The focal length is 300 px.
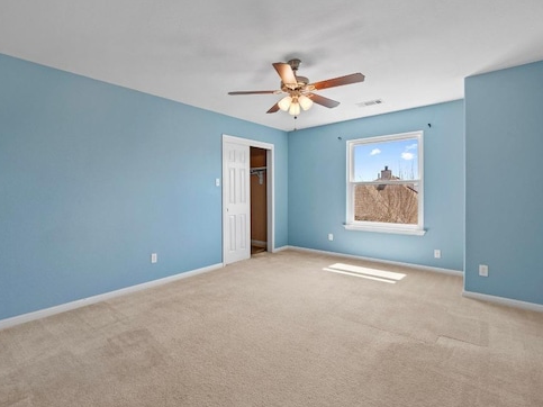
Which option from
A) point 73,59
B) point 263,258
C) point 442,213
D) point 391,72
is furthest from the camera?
point 263,258

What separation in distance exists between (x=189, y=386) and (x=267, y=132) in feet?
15.2

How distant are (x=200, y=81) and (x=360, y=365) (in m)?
3.19

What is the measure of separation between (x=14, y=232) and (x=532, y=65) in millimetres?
5404

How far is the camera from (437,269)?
15.5ft

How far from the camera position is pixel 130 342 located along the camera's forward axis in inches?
98.0

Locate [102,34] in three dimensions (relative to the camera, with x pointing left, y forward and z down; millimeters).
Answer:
(1400, 2373, -1402)

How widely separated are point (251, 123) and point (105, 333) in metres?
3.97

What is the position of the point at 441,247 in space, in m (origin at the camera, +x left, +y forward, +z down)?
(-2.54, 4.73, 0.66)

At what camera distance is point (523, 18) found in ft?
7.77

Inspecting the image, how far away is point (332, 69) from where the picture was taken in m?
3.18

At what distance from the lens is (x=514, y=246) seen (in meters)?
3.40

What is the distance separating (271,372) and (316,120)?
4318 millimetres

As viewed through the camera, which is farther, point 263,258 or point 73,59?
point 263,258

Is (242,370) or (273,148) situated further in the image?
(273,148)

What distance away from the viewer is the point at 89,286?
3.28 metres

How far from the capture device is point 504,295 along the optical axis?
3.48m

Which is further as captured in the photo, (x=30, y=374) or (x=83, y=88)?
(x=83, y=88)

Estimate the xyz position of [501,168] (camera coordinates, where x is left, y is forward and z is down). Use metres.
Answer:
(-2.49, 3.42, -0.39)

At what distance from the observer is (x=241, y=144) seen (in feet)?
17.4

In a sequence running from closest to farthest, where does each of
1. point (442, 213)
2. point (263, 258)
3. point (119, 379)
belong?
point (119, 379)
point (442, 213)
point (263, 258)

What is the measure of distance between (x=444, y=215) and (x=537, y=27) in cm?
272

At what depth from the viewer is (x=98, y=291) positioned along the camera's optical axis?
11.0 feet
